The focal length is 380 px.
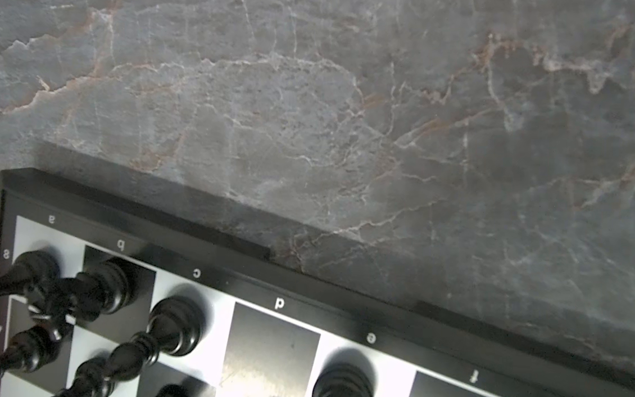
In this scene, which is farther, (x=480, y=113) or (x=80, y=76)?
(x=80, y=76)

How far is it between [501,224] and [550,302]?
0.093 ft

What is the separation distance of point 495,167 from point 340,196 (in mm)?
52

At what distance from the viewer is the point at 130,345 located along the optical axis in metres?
0.11

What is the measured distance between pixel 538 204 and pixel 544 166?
0.037ft

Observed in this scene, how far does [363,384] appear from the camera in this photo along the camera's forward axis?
118 mm

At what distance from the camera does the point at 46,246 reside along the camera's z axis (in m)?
0.15

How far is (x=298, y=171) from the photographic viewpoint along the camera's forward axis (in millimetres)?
138

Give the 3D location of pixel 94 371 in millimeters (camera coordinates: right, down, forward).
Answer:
(-84, 61, 142)

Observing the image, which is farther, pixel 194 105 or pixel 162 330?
pixel 194 105

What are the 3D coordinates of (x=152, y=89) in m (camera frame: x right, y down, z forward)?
(-0.064, -0.040, 0.149)

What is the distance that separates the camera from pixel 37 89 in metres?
0.16

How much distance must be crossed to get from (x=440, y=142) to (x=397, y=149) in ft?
0.05

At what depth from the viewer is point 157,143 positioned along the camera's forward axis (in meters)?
0.15

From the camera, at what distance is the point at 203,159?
0.481 feet

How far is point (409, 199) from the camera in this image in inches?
5.09

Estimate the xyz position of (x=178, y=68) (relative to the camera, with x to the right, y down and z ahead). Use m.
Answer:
(-0.053, -0.046, 0.146)

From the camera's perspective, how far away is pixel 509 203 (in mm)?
122

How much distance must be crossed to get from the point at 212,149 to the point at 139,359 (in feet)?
0.23

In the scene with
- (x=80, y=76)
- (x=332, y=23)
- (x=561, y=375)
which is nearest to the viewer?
(x=561, y=375)

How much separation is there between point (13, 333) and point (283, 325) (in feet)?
0.39

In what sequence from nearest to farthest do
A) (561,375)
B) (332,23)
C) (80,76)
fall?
(561,375)
(332,23)
(80,76)

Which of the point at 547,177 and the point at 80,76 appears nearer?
the point at 547,177
